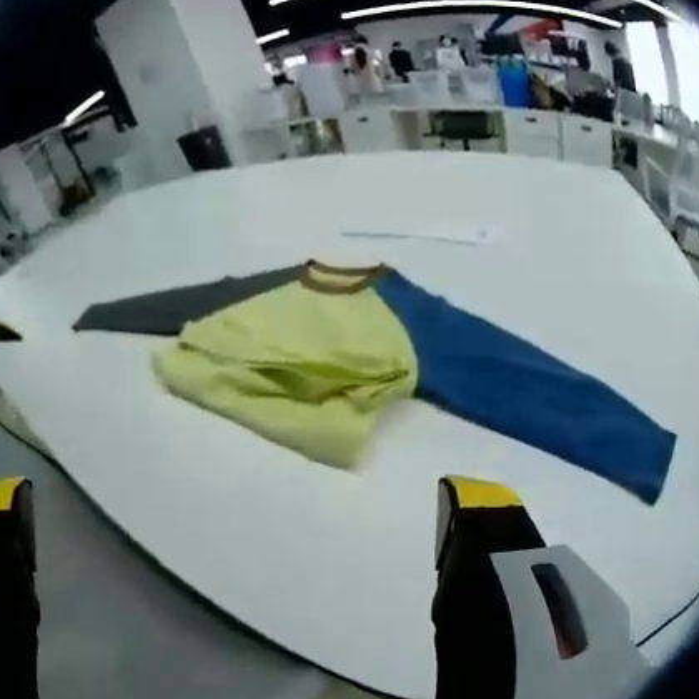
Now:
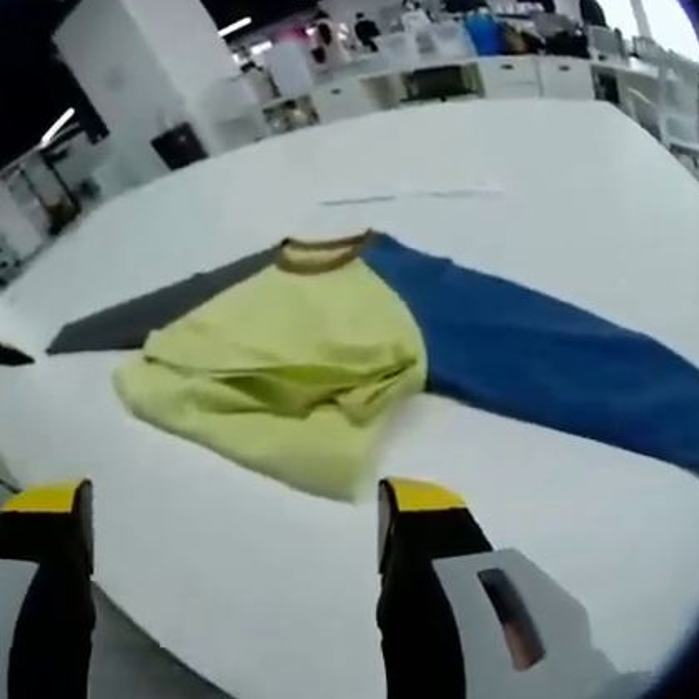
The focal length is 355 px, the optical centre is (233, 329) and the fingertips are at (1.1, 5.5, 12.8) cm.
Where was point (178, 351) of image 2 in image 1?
[213, 342]
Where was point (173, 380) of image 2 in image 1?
[208, 365]
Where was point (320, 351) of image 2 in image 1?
[335, 355]
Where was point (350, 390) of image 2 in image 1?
[357, 387]
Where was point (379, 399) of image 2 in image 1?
[379, 396]
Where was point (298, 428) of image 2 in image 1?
[314, 412]
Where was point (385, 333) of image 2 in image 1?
[387, 348]
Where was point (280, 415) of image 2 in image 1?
[298, 401]
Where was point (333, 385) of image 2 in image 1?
[345, 381]
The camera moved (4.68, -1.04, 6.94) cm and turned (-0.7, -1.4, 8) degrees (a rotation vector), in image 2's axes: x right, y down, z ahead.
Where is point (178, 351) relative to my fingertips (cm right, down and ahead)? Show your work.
Same point in image 1: (213, 342)
Lens distortion: small
Without the rotation = (213, 342) rotated by (0.7, 1.4, -8) degrees = (223, 340)
Parallax in x = 223 - 178 = 45 px
Pixels from centre = 223 - 233 = -10 px
Depth = (focal length * move right - pixels from centre * move ahead) / parallax = (355 * 4.68 - (-10) * 6.94) / 45 = (1661.4 - (-69.4)) / 45 = 1730.8 / 45 = 38.5 cm
Right of the camera = (x - centre x) * depth / focal length = (178 - 233) * 38.5 / 355 = -6.0 cm
Down from the camera = (y - centre y) * depth / focal length = (351 - 329) * 38.5 / 355 = 2.4 cm
From the fingertips = (right, down, depth) - fingertips = (-6.0, 2.4, 38.5) - (1.1, 5.5, 12.8) = (-7.1, -3.1, 25.7) cm
Between the fingers? no
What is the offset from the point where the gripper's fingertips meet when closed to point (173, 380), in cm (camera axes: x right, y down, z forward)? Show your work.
Same point in image 1: (208, 365)
Lens distortion: small
Without the rotation = (208, 365) rotated by (0.7, 1.4, -8) degrees = (222, 363)
Parallax in x = 222 - 173 = 49 px
Pixels from centre = 222 - 233 = -11 px
Depth = (focal length * move right - pixels from centre * move ahead) / parallax = (355 * 4.68 - (-11) * 6.94) / 49 = (1661.4 - (-76.34)) / 49 = 1737.74 / 49 = 35.5 cm
Right of the camera = (x - centre x) * depth / focal length = (173 - 233) * 35.5 / 355 = -6.0 cm
Down from the camera = (y - centre y) * depth / focal length = (380 - 329) * 35.5 / 355 = 5.1 cm
From the fingertips = (right, down, depth) - fingertips = (-6.0, 5.1, 35.5) - (1.1, 5.5, 12.8) = (-7.1, -0.4, 22.7) cm
Between the fingers? no
